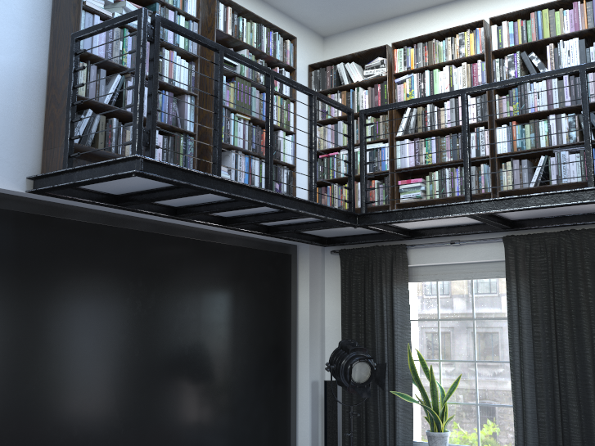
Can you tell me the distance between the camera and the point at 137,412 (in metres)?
4.99

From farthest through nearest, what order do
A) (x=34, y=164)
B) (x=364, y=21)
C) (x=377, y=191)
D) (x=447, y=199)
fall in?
(x=364, y=21) → (x=377, y=191) → (x=447, y=199) → (x=34, y=164)

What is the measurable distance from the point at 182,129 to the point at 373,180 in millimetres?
1983

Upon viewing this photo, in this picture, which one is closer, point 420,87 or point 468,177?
point 468,177

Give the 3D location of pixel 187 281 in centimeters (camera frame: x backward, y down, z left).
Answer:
(-550, 44, 83)

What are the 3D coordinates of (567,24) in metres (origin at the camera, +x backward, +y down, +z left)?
(-5.47, -1.51, -2.07)

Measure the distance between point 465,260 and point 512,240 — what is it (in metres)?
0.47

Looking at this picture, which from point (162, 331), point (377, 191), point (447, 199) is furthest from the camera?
point (377, 191)

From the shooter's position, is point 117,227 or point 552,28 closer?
point 117,227

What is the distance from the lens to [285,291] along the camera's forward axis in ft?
21.2

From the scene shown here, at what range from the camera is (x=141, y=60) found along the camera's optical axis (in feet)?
12.7

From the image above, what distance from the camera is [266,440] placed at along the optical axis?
6.08 m

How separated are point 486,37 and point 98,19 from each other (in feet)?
10.2

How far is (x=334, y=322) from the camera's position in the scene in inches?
263

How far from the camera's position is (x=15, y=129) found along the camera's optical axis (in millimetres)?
4282

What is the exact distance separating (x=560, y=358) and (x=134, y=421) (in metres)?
3.10

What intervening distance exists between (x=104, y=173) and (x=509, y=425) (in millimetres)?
3771

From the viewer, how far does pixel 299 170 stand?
6624 mm

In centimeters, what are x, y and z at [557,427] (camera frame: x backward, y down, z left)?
(-528, 149, -189)

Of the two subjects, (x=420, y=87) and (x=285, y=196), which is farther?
(x=420, y=87)

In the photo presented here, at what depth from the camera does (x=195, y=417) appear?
214 inches

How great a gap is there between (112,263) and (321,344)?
2.41m

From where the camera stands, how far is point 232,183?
14.5 ft
